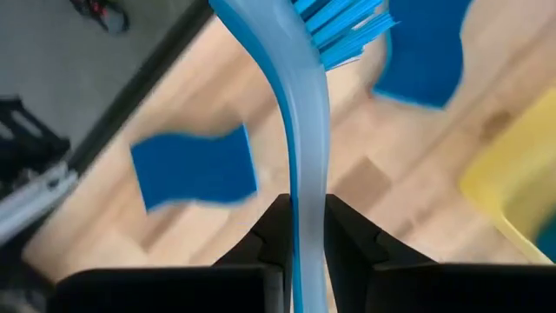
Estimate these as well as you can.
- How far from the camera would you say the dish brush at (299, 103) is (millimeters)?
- ~95 millimeters
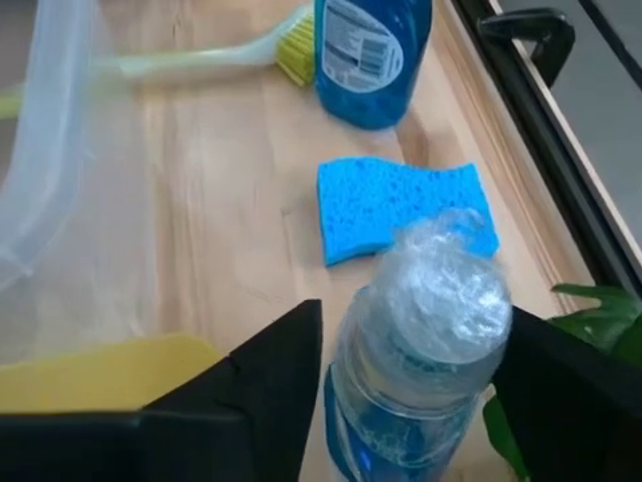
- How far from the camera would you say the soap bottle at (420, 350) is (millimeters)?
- ~82 millimeters
